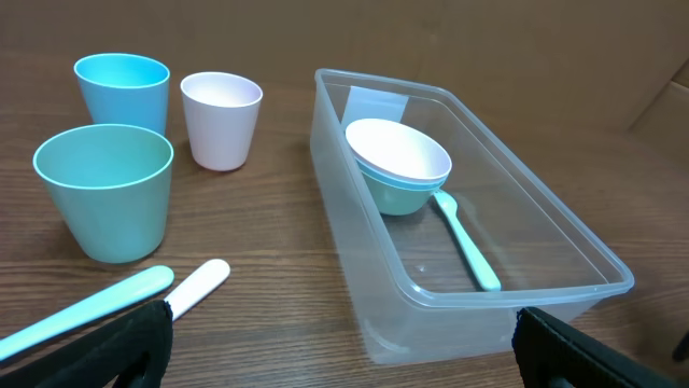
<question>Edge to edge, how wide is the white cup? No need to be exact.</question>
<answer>6cm.</answer>
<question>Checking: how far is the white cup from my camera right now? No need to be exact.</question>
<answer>37cm.</answer>
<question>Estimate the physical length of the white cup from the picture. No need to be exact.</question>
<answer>10cm.</answer>
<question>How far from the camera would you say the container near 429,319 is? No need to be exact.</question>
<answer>20cm.</answer>
